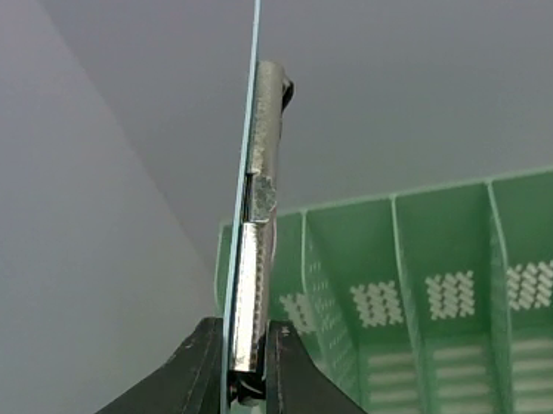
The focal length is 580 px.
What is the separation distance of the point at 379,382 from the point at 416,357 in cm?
16.5

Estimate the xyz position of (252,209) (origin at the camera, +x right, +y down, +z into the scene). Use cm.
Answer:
(-0.6, 0.1, 13.7)

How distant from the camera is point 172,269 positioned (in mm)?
683

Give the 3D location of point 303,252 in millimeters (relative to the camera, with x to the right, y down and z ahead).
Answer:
(23, 39, 491)

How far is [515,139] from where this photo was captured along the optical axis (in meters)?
0.598

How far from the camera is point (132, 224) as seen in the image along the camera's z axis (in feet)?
1.992

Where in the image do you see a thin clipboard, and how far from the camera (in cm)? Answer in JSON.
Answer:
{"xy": [265, 172], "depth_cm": 14.2}

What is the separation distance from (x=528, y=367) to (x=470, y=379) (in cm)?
6.5

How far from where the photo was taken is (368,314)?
65.6 centimetres

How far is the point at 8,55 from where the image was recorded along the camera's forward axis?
464 mm

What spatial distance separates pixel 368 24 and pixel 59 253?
12.99 inches

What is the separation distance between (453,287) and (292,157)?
0.221 meters

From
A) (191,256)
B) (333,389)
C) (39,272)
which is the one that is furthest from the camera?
(191,256)

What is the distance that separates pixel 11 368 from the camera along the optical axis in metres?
0.408

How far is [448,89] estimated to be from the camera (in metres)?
0.560

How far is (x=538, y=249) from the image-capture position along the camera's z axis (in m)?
0.550

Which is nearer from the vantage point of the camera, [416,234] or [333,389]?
[333,389]

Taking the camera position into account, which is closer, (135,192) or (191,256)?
(135,192)
